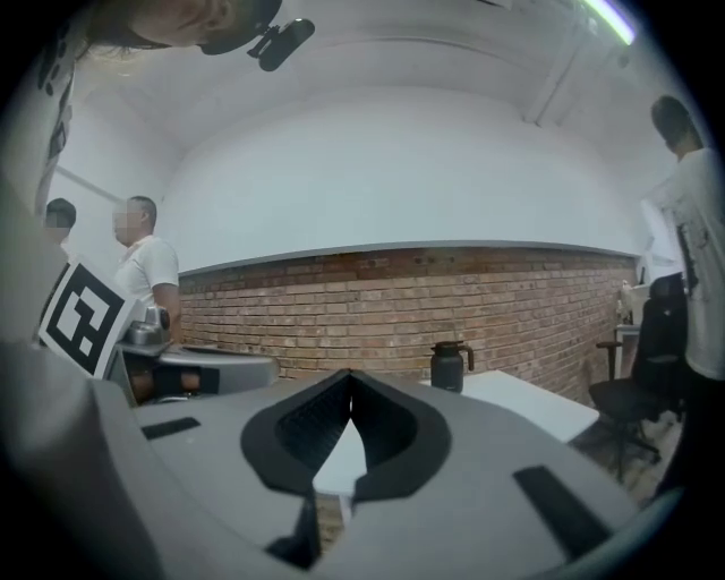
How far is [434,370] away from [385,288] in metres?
0.453

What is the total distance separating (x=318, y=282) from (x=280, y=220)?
0.408 metres

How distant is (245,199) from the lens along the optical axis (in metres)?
0.916

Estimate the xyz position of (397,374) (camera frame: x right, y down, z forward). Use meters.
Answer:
(0.203, 0.427, 0.790)

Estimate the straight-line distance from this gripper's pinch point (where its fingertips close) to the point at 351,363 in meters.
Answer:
0.793

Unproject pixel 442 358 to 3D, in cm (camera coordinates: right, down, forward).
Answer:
(33.6, 27.2, 60.1)

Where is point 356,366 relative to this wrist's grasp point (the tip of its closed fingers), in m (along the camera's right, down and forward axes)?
(0.006, 0.340, 0.717)

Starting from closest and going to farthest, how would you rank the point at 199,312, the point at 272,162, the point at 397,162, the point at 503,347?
the point at 503,347 → the point at 397,162 → the point at 272,162 → the point at 199,312

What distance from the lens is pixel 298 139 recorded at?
3.087 ft

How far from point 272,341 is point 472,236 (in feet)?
3.951

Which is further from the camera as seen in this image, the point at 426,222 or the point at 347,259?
the point at 347,259

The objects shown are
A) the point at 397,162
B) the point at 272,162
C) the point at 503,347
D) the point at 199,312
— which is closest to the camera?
the point at 503,347

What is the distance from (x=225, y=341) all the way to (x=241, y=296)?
0.330 m

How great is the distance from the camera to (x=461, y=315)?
79.5 cm

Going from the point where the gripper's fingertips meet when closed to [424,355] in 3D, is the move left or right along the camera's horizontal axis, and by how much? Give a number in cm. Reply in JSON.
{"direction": "right", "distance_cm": 34.5}

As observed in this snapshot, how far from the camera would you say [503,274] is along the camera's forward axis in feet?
2.606

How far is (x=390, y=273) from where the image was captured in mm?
882

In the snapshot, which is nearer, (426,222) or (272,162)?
(426,222)

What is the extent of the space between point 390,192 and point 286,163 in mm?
713

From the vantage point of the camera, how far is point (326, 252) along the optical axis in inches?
33.09

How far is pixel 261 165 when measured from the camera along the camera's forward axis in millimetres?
943

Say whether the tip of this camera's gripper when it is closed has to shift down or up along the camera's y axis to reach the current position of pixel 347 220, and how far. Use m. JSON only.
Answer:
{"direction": "up", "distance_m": 0.393}

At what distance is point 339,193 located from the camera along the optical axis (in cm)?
83.8

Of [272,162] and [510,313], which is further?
[272,162]

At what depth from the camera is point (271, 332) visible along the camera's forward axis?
91.4 cm

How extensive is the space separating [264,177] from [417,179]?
0.948 metres

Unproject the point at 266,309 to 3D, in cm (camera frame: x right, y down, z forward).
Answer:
(-53.1, 12.3, 94.2)
